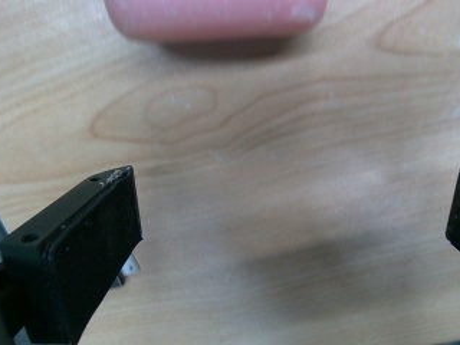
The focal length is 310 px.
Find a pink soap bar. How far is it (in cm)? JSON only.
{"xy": [164, 20], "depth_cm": 7.2}
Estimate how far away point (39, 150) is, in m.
0.11
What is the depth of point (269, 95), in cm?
10.4
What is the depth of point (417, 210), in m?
0.12
